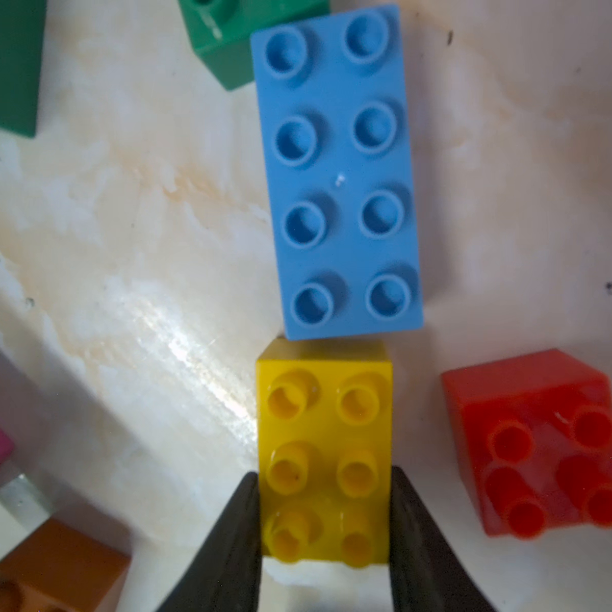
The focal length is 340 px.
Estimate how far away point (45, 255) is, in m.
0.11
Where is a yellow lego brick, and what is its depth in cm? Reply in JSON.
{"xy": [324, 381], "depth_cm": 8.1}
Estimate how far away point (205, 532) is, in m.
0.11
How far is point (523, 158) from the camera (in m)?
0.09
